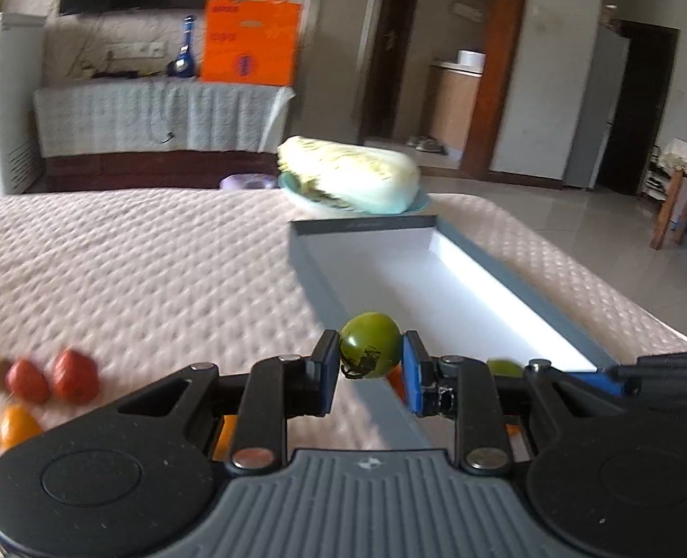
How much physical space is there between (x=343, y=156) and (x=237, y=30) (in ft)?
4.356

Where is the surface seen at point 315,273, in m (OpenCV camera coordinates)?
(-0.022, -0.005, 0.313)

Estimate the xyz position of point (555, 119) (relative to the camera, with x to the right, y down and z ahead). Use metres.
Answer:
(1.622, -1.212, 2.555)

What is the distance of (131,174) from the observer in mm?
1574

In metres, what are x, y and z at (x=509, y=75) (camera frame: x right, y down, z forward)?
(1.111, -1.367, 2.250)

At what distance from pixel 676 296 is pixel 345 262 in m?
2.187

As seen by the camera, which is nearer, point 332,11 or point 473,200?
point 473,200

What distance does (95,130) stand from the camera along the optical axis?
1432 millimetres

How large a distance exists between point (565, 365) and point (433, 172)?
262.8 cm

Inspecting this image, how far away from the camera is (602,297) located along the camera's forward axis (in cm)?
41.3

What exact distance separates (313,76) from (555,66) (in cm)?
179.8

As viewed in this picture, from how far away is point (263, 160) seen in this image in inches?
68.91

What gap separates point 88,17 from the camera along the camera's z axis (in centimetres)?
140.3

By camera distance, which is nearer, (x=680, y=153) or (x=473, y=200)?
(x=473, y=200)

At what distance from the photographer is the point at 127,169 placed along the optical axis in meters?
1.561

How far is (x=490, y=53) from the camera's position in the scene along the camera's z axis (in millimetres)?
2282

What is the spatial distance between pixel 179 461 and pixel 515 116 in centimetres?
294.5

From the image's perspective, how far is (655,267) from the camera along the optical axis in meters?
1.883

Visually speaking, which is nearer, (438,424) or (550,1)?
(438,424)

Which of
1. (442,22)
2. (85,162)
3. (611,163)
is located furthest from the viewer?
(611,163)

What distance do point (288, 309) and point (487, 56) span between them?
273.7 centimetres

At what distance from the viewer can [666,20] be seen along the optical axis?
2480 millimetres

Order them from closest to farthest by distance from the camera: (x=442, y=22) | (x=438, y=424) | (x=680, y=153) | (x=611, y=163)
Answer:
(x=438, y=424)
(x=680, y=153)
(x=442, y=22)
(x=611, y=163)
